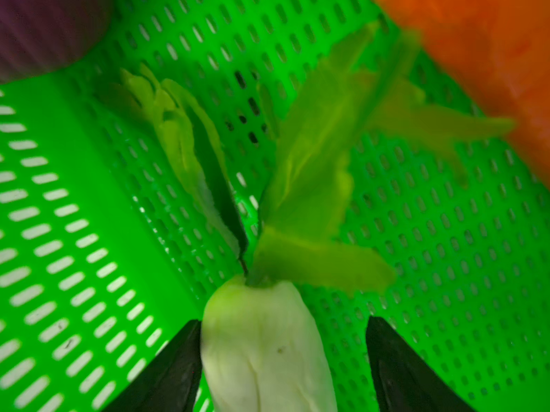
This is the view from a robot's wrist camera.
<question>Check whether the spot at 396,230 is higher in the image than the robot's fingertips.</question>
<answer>yes</answer>
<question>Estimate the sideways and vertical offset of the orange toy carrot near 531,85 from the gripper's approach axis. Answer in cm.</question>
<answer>8.7 centimeters to the right, 8.3 centimeters up</answer>
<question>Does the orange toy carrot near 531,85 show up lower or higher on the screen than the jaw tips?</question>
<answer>higher</answer>
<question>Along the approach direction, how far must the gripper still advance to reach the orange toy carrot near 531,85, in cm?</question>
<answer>~2.5 centimeters</answer>
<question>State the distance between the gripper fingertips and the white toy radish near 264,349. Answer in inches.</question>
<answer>~0.6 inches</answer>
